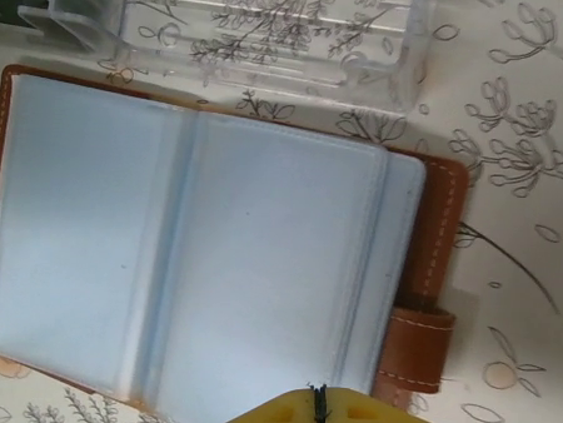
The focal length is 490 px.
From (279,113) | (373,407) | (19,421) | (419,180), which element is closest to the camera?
(373,407)

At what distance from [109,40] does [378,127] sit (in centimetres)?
9.6

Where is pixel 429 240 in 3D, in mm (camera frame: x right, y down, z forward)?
(41, 8, 133)

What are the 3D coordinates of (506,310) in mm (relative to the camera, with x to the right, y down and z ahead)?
(62, 28, 130)

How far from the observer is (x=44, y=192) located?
0.543ft

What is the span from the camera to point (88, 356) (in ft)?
0.528

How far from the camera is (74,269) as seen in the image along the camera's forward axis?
0.162m

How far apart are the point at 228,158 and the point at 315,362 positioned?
0.205ft

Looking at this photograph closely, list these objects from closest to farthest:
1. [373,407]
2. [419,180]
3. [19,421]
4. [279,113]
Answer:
[373,407]
[419,180]
[279,113]
[19,421]

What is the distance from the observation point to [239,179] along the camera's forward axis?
140mm

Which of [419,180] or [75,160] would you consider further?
[75,160]

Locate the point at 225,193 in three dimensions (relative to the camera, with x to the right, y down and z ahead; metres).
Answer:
(-0.016, -0.005, 0.142)

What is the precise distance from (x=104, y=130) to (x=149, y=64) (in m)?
0.027

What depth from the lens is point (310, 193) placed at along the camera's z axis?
13.1 cm

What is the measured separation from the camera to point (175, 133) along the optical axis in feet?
0.487

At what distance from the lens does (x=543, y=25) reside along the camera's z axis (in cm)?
12.6

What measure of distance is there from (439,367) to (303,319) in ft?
0.128

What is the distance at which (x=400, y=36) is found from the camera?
0.138 metres

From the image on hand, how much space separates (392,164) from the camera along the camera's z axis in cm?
12.3

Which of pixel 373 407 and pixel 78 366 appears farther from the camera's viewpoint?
pixel 78 366

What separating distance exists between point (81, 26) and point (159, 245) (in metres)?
0.076

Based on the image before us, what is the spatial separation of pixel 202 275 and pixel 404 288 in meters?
0.059

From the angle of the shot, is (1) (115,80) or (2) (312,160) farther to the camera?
(1) (115,80)
